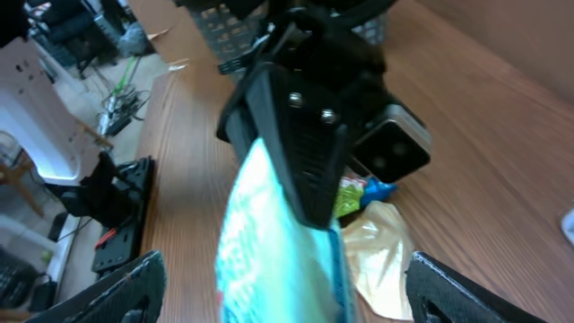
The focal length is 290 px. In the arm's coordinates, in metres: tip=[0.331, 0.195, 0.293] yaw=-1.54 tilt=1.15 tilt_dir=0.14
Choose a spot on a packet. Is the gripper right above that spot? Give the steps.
Packet: pixel (273, 242)
Where the gripper would land: (290, 277)
Gap right in the picture ≈ -0.006 m
Gap up in the picture ≈ 0.012 m
Picture right, in the arm's axes = (cos(yaw), sin(yaw)) = (cos(-1.54), sin(-1.54)) = (0.031, -1.000)
Picture up, in the arm's axes = (-sin(yaw), cos(yaw)) = (1.000, 0.031)
Move = gap right × picture right + gap up × picture up = -0.006 × (0.031, -1.000) + 0.012 × (1.000, 0.031) = (0.012, 0.006) m
Goal = tip + move = (0.331, 0.195) + (0.012, 0.006) = (0.343, 0.201) m
Length of the move = √(0.012² + 0.006²) = 0.013 m
Lined up (within 0.02 m)? 0.013 < 0.02, so yes
